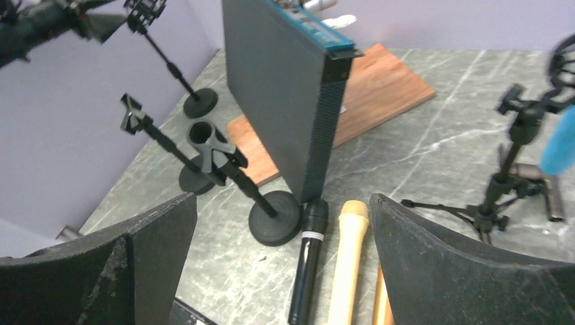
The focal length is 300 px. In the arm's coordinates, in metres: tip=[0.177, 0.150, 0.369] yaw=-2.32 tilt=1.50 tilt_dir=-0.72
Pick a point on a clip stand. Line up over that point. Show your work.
Clip stand: pixel (276, 209)
Where the gripper would land: (372, 309)
Offset right in the picture ≈ -0.152 m
Offset up in the picture ≈ 0.180 m
Picture right, in the arm's axes = (cos(yaw), sin(yaw)) = (cos(-2.32), sin(-2.32)) = (-0.681, -0.732)
Picture up, in the arm's axes = (-sin(yaw), cos(yaw)) = (0.732, -0.681)
Move = offset right × picture right + offset up × picture up = -0.152 × (-0.681, -0.732) + 0.180 × (0.732, -0.681) = (0.235, -0.011) m
New position = tip + move = (0.177, 0.150) + (0.235, -0.011) = (0.412, 0.139) m
Length of the move = √(0.235² + (-0.011)²) = 0.235 m
Lined up before moving (within 0.02 m)? 0.235 ≥ 0.02, so no
